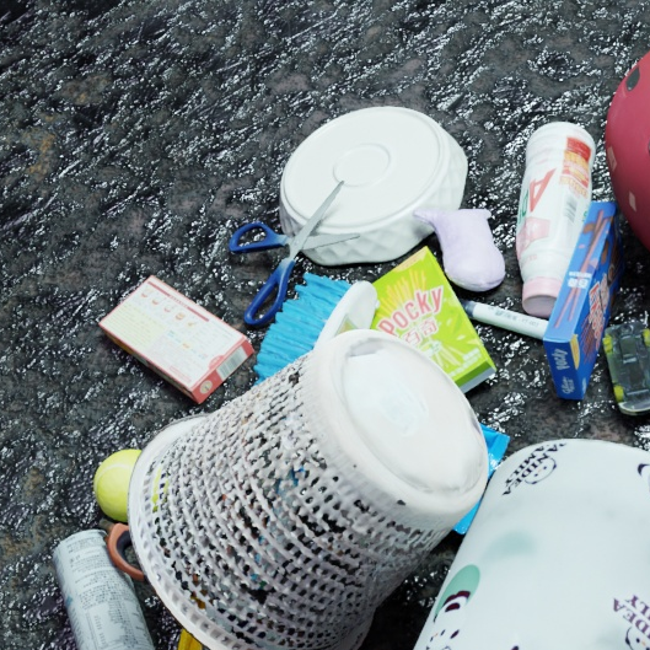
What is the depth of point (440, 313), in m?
1.022
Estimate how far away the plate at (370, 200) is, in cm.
116.7
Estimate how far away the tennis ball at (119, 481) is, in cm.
100.6
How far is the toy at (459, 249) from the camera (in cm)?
107.9
